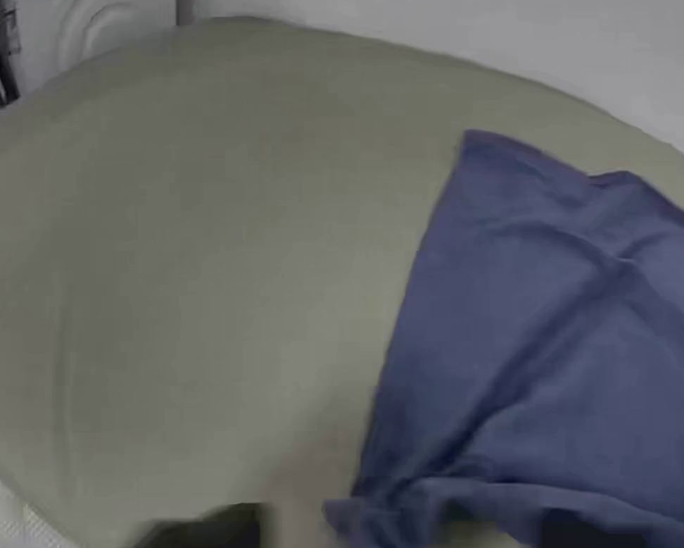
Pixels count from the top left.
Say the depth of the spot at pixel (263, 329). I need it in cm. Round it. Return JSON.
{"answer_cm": 25}
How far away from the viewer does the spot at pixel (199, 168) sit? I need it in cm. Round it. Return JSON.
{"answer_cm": 38}
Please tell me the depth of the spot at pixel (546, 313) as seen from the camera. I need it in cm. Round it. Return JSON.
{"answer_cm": 26}
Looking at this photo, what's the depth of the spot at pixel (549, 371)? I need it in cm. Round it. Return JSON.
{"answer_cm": 23}
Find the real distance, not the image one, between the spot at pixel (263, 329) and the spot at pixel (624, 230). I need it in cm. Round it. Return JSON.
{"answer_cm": 38}
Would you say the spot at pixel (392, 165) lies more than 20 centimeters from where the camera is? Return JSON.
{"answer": true}
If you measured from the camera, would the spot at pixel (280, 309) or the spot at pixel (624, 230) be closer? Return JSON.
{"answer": "spot at pixel (280, 309)"}
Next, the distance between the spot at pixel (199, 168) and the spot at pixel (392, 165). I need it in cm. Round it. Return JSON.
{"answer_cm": 20}
